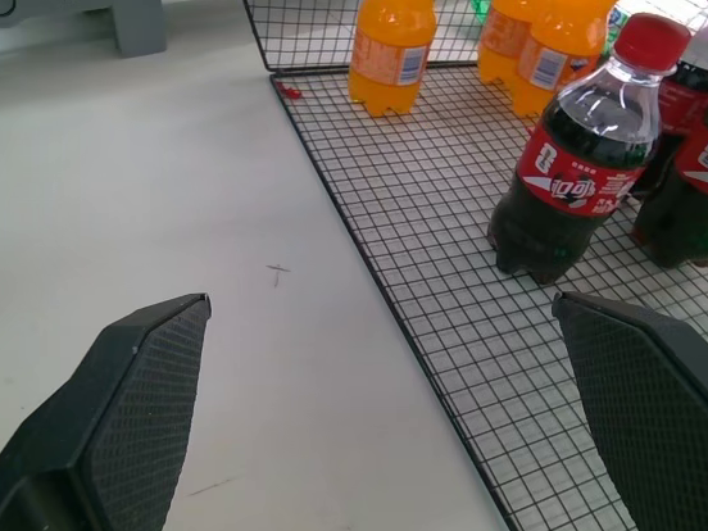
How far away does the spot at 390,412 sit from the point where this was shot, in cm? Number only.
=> 25.5
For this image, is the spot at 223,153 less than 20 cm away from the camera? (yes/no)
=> No.
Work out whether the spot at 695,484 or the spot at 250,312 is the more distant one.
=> spot at 250,312
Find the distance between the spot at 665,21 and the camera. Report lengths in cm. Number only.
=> 24.1
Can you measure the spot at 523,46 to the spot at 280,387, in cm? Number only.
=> 38.9
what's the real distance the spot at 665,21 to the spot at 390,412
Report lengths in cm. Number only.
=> 22.9
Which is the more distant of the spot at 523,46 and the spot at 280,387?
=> spot at 523,46
